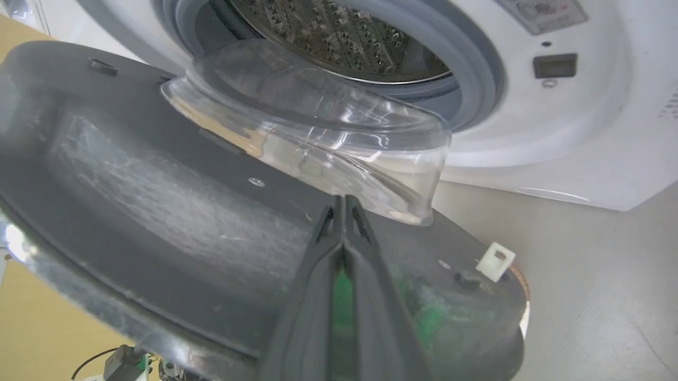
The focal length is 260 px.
<question>Checking: how far is the spot at pixel (573, 148) from my camera right now (centimeters)? Roughly is fine. Number only.</question>
<answer>22</answer>
<question>Determine the additional camera distance of the spot at pixel (581, 170) over the spot at pixel (514, 44). (in centimeters) Roughly is fine. Number only.</question>
<answer>13</answer>
<question>Give me the depth of the spot at pixel (587, 121). (in centimeters) Roughly is fine. Number only.</question>
<answer>18</answer>
<question>I want to know how far the spot at pixel (582, 119) is from the camera. (in centimeters) Roughly is fine. Number only.</question>
<answer>18</answer>
<question>How far is the spot at pixel (490, 53) from me, looking through this camera (centimeters)? Roughly is fine. Number only.</question>
<answer>15</answer>
<question>How far away from the viewer does the spot at pixel (570, 115) sit (centimeters)? Roughly is fine. Number only.</question>
<answer>18</answer>
